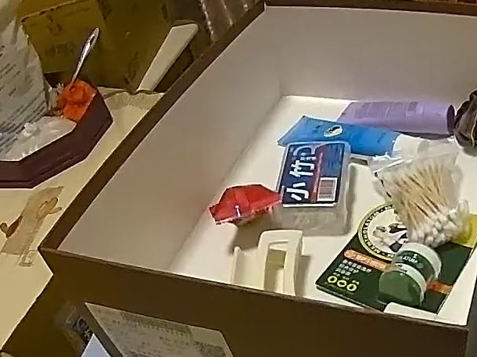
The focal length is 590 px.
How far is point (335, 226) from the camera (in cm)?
44.6
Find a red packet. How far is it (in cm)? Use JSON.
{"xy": [243, 205], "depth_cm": 43.6}
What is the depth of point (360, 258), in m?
0.430
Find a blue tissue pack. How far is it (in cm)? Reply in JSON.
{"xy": [313, 172], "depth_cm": 45.8}
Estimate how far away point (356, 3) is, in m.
0.490
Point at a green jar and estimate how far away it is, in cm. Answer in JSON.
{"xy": [414, 269], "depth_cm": 38.1}
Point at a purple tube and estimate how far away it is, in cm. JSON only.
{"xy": [398, 113], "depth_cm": 51.5}
